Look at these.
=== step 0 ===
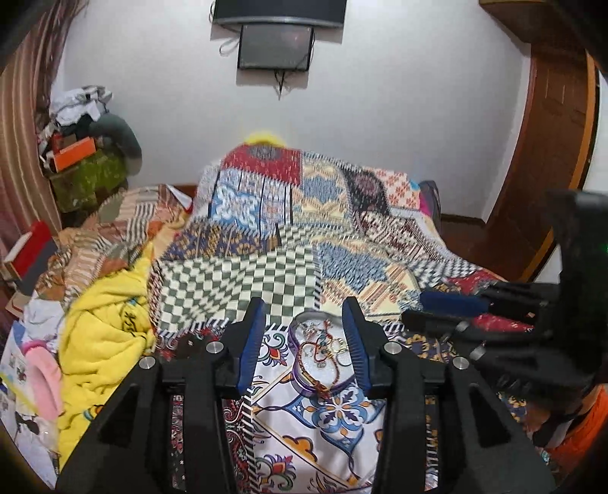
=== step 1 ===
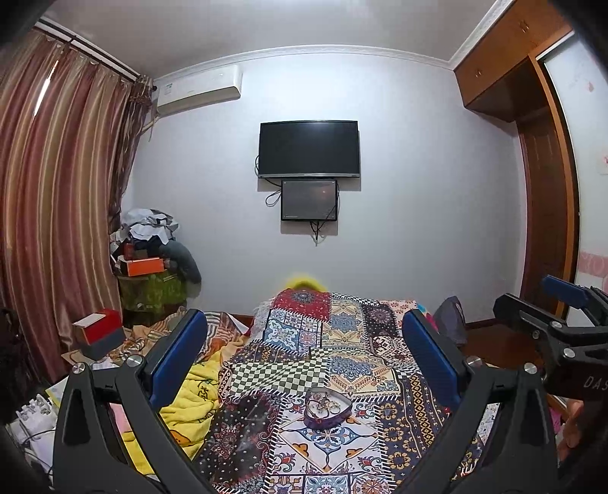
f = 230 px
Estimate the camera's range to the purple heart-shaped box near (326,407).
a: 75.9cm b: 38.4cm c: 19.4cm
b: 38.4cm
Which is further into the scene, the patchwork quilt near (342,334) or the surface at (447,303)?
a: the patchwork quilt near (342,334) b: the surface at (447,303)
b: the surface at (447,303)
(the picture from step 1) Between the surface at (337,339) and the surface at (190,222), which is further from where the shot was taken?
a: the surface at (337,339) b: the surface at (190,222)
b: the surface at (190,222)
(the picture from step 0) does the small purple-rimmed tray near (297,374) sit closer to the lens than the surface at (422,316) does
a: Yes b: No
b: No
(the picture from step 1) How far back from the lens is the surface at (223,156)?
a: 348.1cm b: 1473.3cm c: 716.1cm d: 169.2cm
d: 169.2cm
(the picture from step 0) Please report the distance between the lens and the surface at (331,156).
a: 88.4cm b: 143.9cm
b: 143.9cm
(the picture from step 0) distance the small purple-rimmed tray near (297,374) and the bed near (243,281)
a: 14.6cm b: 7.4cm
a: 14.6cm
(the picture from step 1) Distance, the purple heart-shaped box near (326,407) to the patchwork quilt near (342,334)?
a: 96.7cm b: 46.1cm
b: 46.1cm
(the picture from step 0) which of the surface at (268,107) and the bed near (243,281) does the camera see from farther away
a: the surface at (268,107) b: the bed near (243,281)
a: the surface at (268,107)
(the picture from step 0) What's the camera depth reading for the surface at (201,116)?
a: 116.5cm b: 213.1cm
a: 116.5cm
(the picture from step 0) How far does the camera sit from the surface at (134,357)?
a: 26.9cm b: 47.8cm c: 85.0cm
a: 26.9cm
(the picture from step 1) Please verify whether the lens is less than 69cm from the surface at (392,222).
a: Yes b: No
b: No
